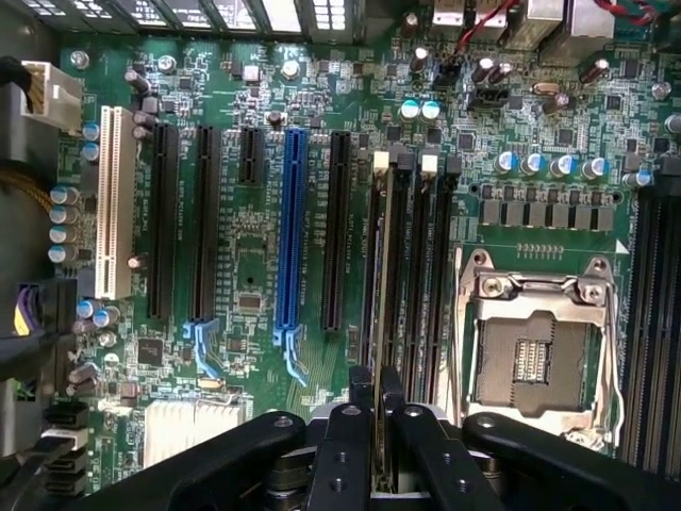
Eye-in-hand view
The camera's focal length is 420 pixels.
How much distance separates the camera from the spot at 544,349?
19.5 centimeters.
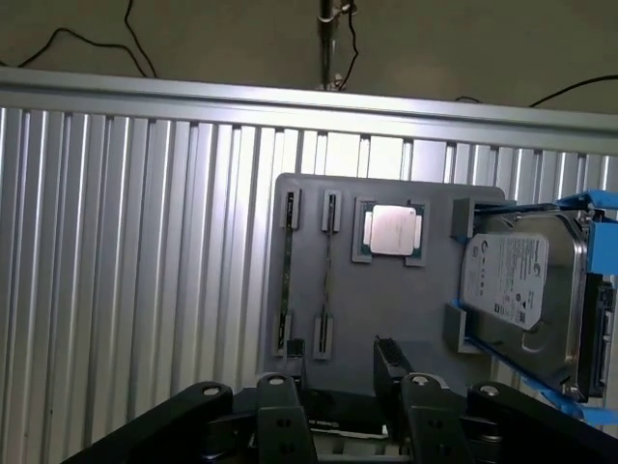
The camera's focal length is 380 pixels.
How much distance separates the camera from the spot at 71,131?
35.7 centimeters.
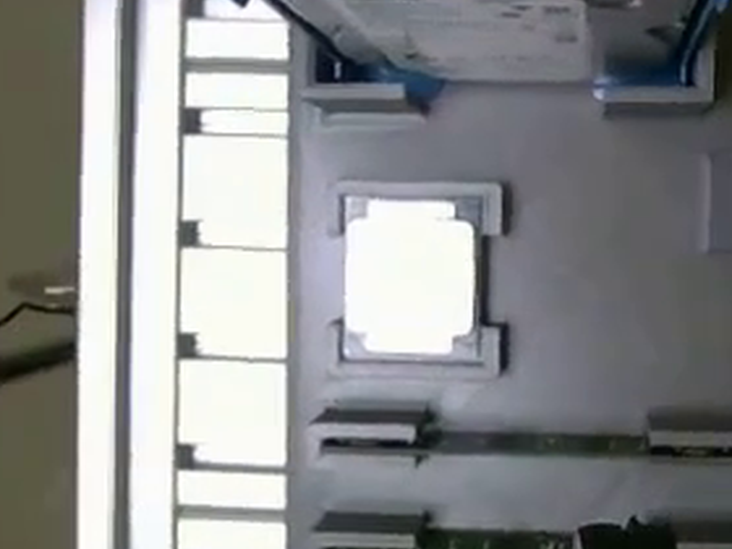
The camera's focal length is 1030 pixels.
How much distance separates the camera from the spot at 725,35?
32.6 centimeters.
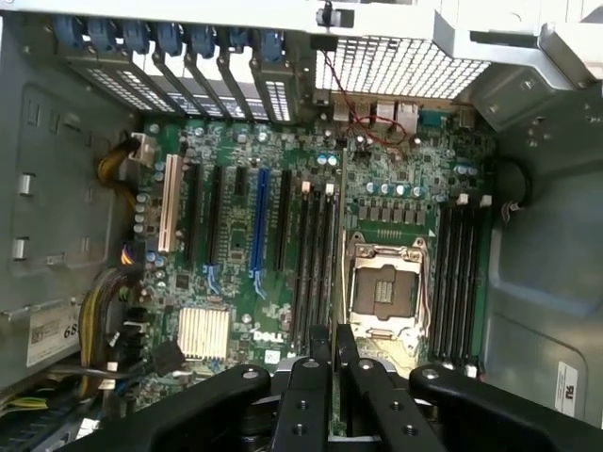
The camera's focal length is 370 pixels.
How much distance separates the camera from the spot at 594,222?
21.0 centimeters.
